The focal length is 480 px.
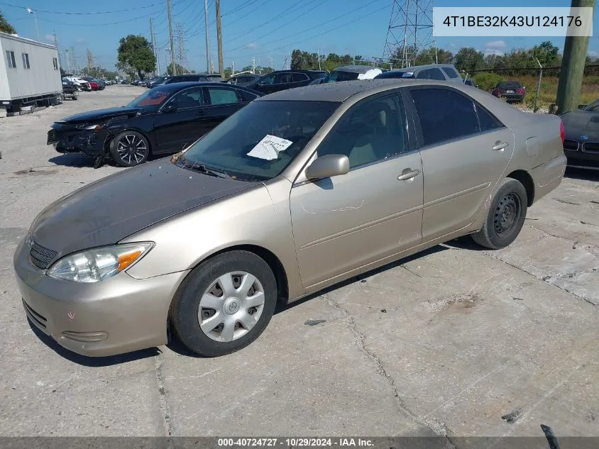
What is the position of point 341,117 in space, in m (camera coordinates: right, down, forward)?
(0.30, -0.78, 3.51)

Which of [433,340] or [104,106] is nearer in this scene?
[433,340]

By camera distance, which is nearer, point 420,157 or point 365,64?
point 420,157

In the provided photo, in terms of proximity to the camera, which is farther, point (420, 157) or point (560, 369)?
point (420, 157)

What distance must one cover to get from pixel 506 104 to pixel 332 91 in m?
1.82

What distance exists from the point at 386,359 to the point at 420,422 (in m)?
0.58

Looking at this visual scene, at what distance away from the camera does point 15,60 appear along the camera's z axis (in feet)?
71.9

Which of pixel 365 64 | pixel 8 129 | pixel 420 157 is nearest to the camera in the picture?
pixel 420 157

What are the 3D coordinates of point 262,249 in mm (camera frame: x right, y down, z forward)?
(-234, 159, 3097)

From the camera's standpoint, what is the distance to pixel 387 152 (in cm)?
367

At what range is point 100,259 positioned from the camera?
8.86 feet

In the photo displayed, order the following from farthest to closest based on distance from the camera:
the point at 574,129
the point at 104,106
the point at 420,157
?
the point at 104,106 > the point at 574,129 > the point at 420,157

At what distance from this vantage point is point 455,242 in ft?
16.3

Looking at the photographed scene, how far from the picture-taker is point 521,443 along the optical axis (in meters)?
2.35

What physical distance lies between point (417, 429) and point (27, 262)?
2.51m

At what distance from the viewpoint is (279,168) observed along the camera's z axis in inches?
130

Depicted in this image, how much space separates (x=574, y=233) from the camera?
521 cm

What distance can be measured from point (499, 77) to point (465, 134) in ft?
105

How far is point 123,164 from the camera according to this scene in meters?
9.15

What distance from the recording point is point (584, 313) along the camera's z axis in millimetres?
3529

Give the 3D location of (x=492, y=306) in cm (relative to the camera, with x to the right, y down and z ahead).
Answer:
(146, 62, 367)

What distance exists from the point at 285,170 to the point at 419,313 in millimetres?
1467

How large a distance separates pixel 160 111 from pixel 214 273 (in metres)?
7.13
